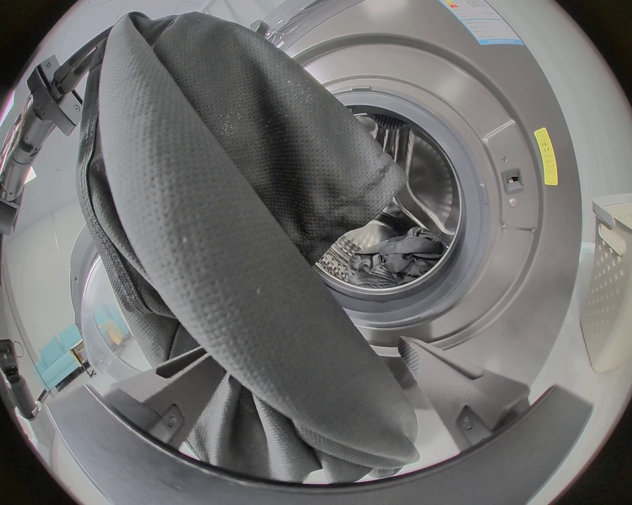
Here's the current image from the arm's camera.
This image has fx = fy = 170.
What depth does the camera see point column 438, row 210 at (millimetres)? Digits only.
369
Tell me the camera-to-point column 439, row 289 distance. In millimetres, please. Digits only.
183
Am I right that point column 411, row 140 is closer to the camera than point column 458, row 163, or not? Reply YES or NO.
NO.
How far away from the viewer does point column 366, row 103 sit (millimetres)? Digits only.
138
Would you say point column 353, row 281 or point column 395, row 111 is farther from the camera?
point column 353, row 281
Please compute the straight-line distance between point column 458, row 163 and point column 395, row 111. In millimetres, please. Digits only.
80
